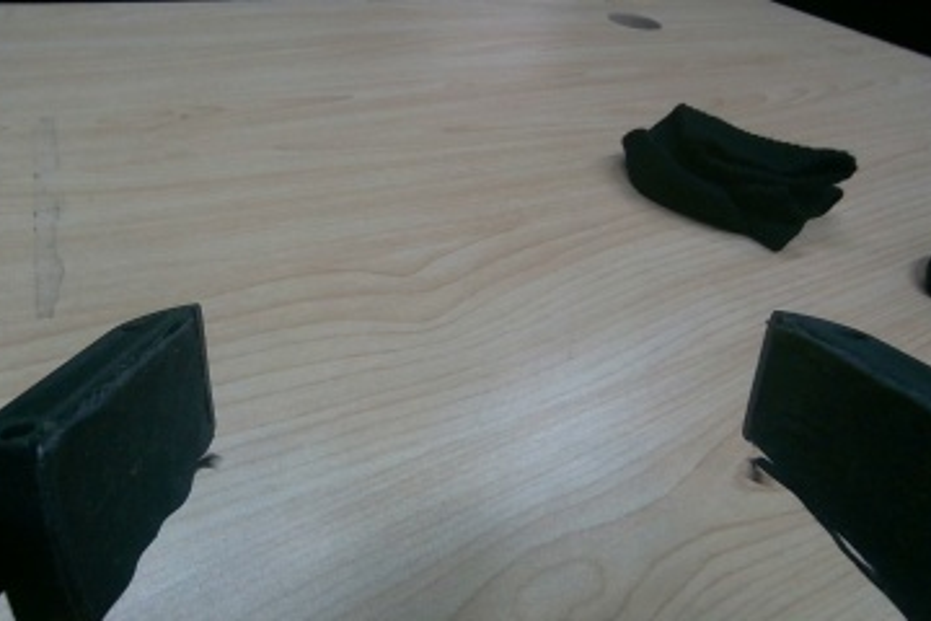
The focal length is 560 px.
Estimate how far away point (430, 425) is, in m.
0.164
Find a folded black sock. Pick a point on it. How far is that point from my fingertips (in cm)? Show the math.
Where the fingertips would meet: pixel (474, 348), depth ~ 11.4 cm
Folded black sock: pixel (738, 177), depth ~ 25.2 cm
Forward = object depth - fingertip depth = 25.2 - 11.4 = 13.8 cm
Right of the fingertips ~ 13.1 cm
Down from the fingertips ~ -6.8 cm
Straight-line distance = sqrt(forward**2 + right**2 + down**2) = sqrt(13.8**2 + 13.1**2 + (-6.8)**2) = 20.2 cm
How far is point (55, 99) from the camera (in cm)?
29.2
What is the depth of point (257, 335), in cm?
18.4
